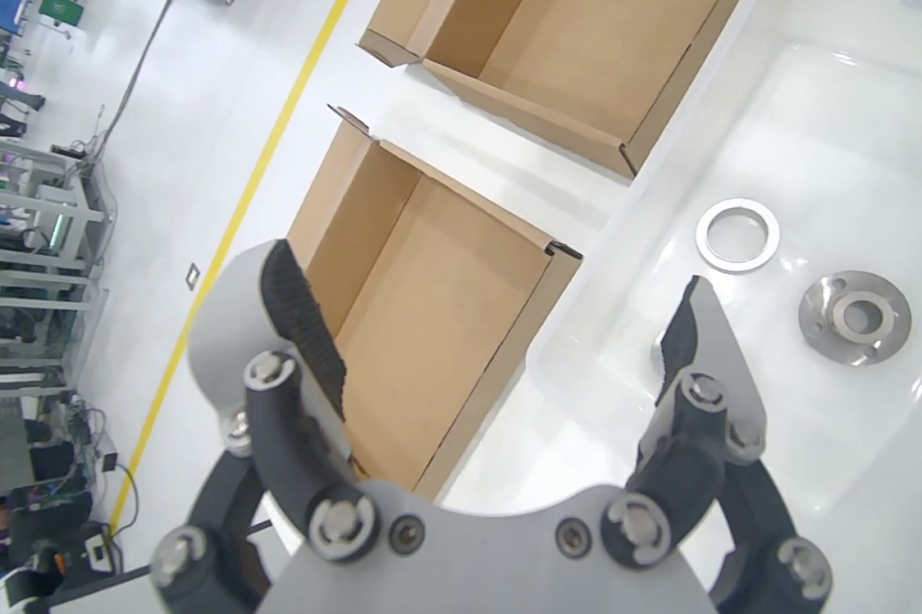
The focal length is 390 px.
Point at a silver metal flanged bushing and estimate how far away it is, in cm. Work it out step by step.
Pixel: (854, 318)
Edge pixels: (855, 271), (855, 366)
Apparent span = 366 - 271 = 95 px
Real span ≈ 5.6 cm
Depth = focal length × real span / apparent span = 390 × 5.6 / 95 = 23.0 cm
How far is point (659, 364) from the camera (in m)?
0.281
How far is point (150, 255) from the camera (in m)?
2.445
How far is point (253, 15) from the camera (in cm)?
220.2
